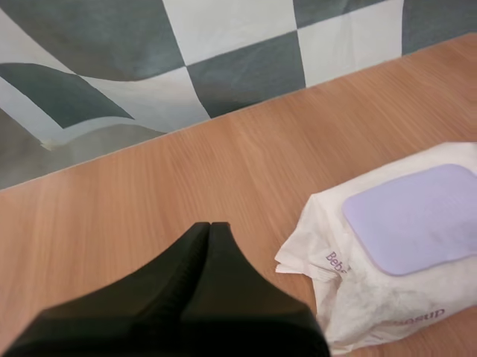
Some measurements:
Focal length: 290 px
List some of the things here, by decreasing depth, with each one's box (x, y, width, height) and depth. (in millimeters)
1. checkered curtain: [0, 0, 476, 143]; 350 mm
2. white wet wipes pack: [275, 143, 202, 212]; 194 mm

